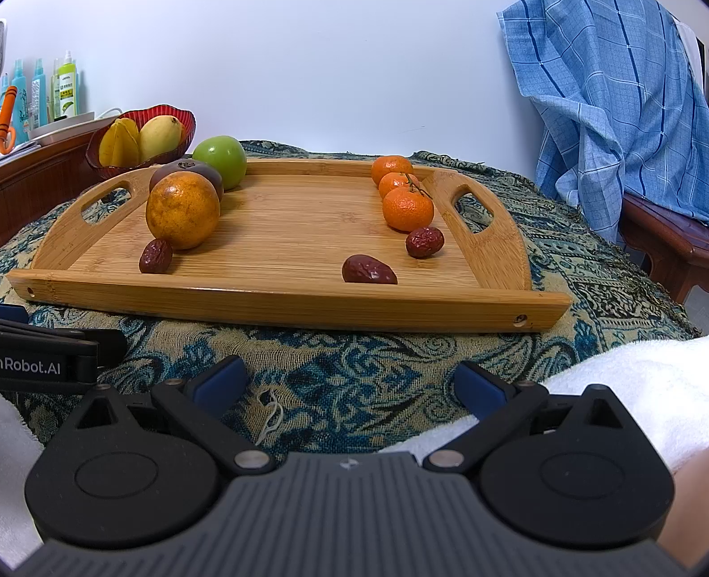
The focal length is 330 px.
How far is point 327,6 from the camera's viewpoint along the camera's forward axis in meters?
0.521

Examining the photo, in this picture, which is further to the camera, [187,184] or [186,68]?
[186,68]

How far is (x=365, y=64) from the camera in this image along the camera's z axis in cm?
59.8

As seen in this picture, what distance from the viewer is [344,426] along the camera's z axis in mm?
132

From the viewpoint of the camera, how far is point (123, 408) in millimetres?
66

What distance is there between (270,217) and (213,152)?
0.105 meters

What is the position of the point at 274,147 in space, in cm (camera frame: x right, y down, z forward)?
(-14.9, -26.3, 57.1)

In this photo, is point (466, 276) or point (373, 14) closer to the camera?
point (466, 276)

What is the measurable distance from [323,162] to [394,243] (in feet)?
0.579

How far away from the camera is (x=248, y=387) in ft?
0.467

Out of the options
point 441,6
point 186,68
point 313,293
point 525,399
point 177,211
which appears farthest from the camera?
point 186,68

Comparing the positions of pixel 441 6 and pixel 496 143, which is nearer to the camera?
pixel 441 6

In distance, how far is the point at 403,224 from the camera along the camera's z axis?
0.244 meters

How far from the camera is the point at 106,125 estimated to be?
50.2 cm

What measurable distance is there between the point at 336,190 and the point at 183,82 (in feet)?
1.986

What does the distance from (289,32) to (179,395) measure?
2.472 ft

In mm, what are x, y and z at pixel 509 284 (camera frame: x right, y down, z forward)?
(89, -2, 178)

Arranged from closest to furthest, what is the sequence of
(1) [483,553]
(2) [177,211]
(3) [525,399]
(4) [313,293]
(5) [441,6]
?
(1) [483,553] < (3) [525,399] < (4) [313,293] < (2) [177,211] < (5) [441,6]

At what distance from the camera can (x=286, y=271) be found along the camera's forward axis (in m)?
0.200

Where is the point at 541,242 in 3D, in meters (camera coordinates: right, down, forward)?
(0.181, -0.044, 0.286)

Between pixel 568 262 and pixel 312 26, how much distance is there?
26.32 inches

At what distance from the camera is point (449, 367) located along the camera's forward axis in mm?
158

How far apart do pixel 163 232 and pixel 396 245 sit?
159mm
